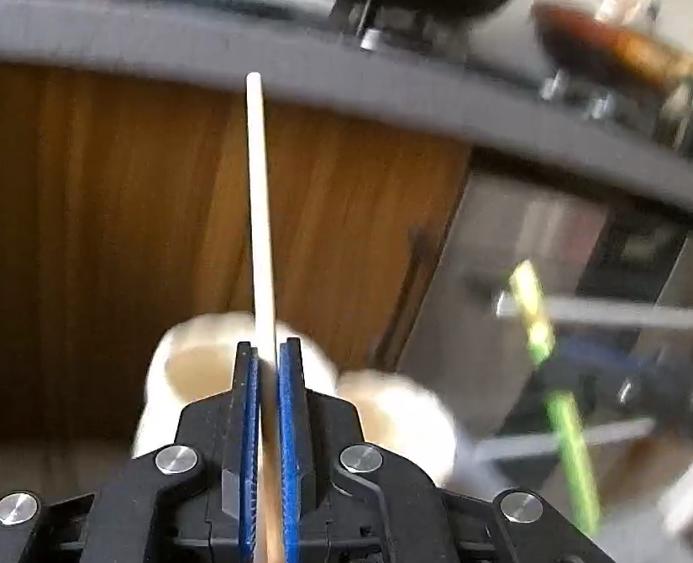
Q: I'm trying to tell which is farther from the camera, the spot at x=324, y=300 or the spot at x=114, y=36.
A: the spot at x=324, y=300
Q: How far is the spot at x=448, y=508 from me, looking through this camera? Answer in m.
A: Roughly 0.079 m.
Q: Give the depth of the spot at x=448, y=386 relative to the camera. Answer in m.
A: 0.592 m.
Q: Okay, the spot at x=647, y=185 versus the spot at x=53, y=346: which one's closer to the camera?
A: The spot at x=53, y=346 is closer to the camera.
Q: Range to the spot at x=373, y=152? Answer in m.
A: Its depth is about 0.417 m.
